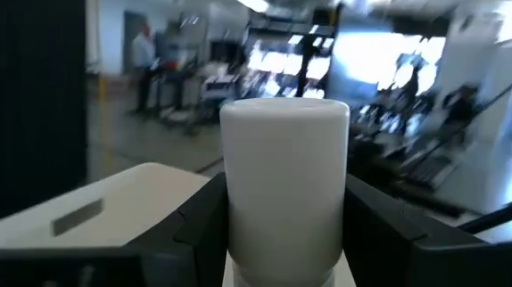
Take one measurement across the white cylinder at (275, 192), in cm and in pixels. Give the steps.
Actual size ≈ 3.5 cm
Edge pixels: (227, 192), (343, 192)
Size in pixels = 343 − 227 = 116 px
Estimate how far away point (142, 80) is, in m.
3.830
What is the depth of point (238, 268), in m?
0.092
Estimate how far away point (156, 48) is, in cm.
392.8
